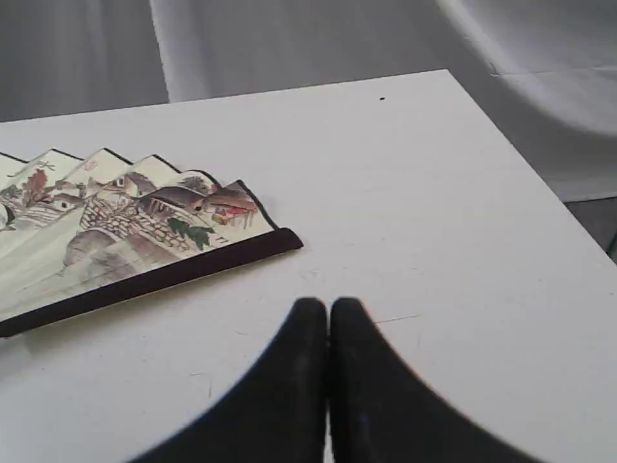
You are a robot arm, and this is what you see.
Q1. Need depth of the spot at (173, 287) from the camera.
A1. about 0.417 m

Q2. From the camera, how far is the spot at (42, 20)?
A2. about 1.265 m

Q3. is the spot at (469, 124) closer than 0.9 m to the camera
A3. yes

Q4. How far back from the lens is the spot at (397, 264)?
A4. about 0.415 m

